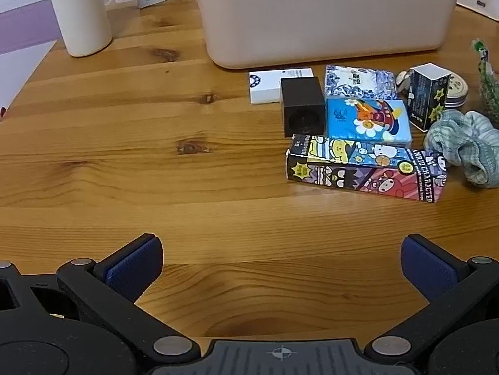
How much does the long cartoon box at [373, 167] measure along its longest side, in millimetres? 111
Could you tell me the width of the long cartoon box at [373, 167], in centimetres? 3.4
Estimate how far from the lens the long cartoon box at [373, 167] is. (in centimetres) 24.4
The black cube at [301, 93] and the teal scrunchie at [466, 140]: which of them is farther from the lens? black cube
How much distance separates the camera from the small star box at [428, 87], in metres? 0.276
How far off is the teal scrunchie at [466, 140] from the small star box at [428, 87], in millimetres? 58
